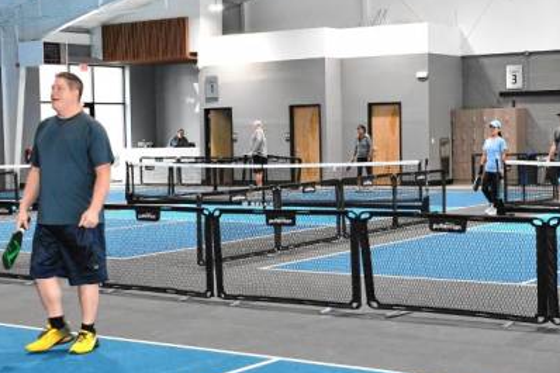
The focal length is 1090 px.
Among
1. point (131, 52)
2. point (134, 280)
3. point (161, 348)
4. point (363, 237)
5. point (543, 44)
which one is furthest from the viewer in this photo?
point (131, 52)

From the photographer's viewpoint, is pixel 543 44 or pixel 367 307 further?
pixel 543 44

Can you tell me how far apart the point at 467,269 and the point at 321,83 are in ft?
75.2

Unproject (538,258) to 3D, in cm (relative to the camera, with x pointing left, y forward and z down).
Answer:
(-221, 921, 61)

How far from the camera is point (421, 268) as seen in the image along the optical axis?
12400mm

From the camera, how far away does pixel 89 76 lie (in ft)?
131

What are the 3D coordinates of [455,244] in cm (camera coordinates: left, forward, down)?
(-210, 1300, 69)

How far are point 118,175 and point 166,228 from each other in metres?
20.8

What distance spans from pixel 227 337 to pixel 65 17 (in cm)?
2703

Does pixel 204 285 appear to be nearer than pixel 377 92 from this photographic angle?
Yes

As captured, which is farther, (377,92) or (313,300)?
(377,92)

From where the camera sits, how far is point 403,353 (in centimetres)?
829

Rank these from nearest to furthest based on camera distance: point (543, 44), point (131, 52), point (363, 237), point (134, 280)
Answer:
point (363, 237) < point (134, 280) < point (543, 44) < point (131, 52)

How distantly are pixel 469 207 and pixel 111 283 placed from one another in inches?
526

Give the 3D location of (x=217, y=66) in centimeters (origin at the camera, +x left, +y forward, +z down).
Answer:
(210, 3709, -403)

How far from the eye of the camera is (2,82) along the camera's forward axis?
37.3 metres

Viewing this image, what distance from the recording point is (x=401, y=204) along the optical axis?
19.3m

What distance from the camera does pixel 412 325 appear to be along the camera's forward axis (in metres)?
9.51

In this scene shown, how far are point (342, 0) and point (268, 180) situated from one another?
6.92 meters

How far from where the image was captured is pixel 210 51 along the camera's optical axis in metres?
37.1

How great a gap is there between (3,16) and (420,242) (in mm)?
25251

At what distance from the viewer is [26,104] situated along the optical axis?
37.2 meters

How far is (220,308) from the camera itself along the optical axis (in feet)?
35.1
